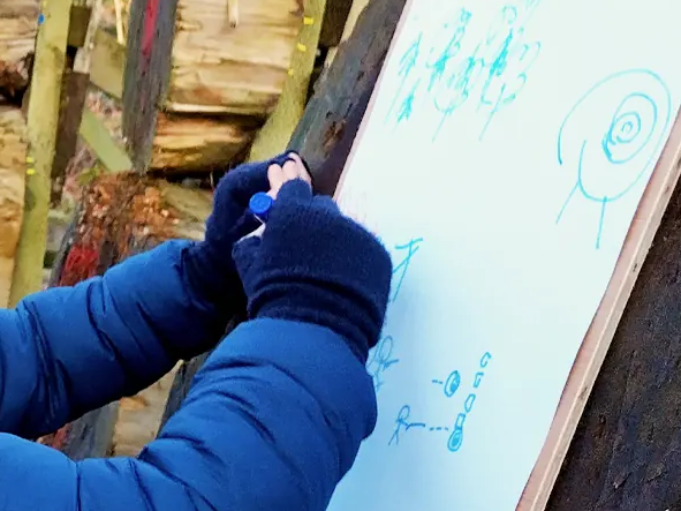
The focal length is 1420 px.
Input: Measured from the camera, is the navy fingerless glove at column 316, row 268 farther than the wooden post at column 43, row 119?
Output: Nope.
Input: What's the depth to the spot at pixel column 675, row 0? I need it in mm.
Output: 934
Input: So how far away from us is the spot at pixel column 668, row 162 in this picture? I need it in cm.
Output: 92.2
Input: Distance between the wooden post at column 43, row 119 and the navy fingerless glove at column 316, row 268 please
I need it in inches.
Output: 68.9
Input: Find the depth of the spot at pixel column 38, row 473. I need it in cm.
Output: 96.9
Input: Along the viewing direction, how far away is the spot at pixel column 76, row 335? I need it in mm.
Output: 1288
